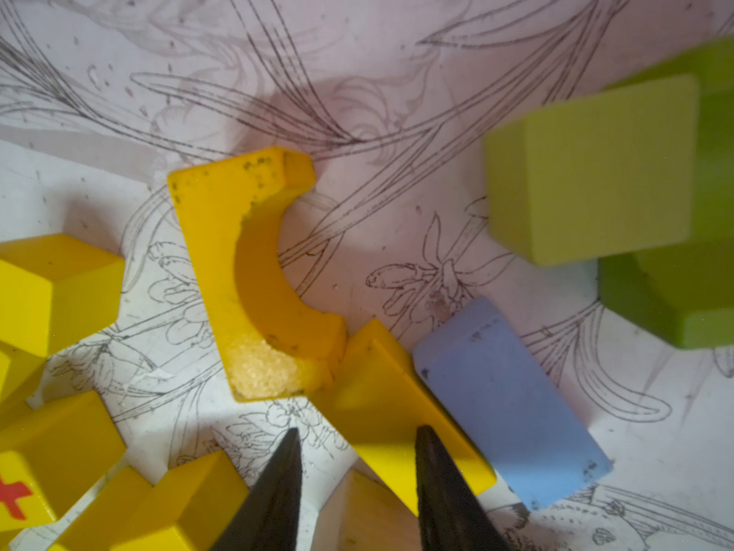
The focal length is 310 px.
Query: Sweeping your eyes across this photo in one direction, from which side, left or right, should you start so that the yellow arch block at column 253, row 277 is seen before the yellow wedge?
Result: left
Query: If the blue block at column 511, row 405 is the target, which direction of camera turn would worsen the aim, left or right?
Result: left
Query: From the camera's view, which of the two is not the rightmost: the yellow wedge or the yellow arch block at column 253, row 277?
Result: the yellow arch block
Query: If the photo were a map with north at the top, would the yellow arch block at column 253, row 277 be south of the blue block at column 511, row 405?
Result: no
